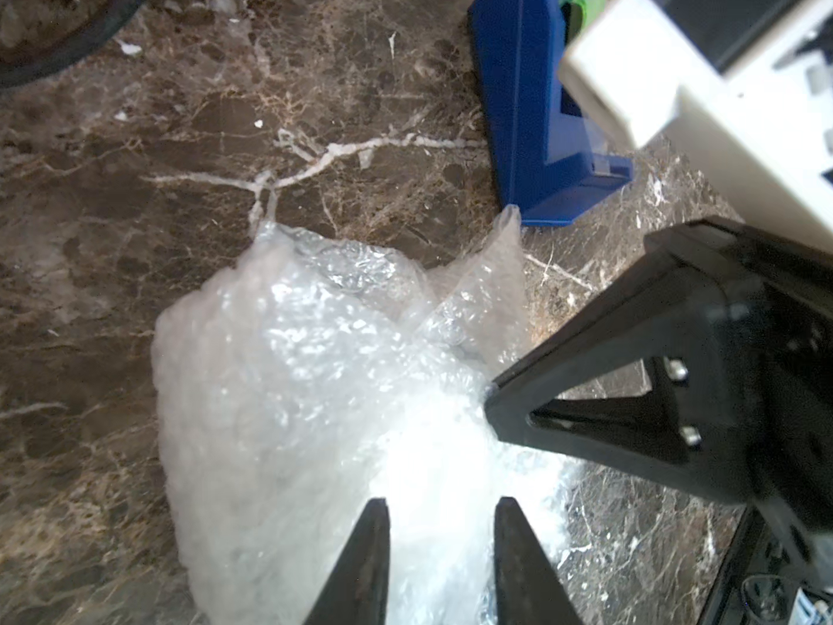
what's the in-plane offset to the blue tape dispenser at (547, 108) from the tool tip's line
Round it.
right 0.06 meters and up 0.08 meters
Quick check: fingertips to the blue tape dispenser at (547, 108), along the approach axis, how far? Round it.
0.19 meters
